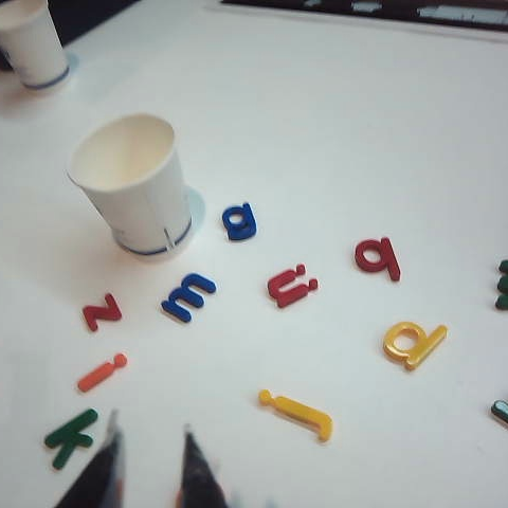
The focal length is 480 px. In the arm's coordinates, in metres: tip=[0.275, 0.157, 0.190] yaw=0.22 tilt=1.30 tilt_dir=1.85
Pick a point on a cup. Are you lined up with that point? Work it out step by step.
Cup: at (131, 186)
Where the gripper would land if it went straight down: below the image
Error right in the image ≈ -0.048 m
Error up in the image ≈ 0.178 m
Image right, in the arm's axes = (cos(yaw), sin(yaw)) = (cos(0.22), sin(0.22)) = (0.976, 0.218)
Image up, in the arm's axes = (-sin(yaw), cos(yaw)) = (-0.218, 0.976)
Move = error right * image right + error up * image up = -0.048 * (0.976, 0.218) + 0.178 * (-0.218, 0.976) = (-0.086, 0.163) m
Target = tip + move = (0.275, 0.157) + (-0.086, 0.163) = (0.189, 0.320) m
Distance to move = sqrt((-0.086)^2 + 0.163^2) = 0.184 m
Lined up (within 0.02 m)? 0.184 >= 0.02, so no
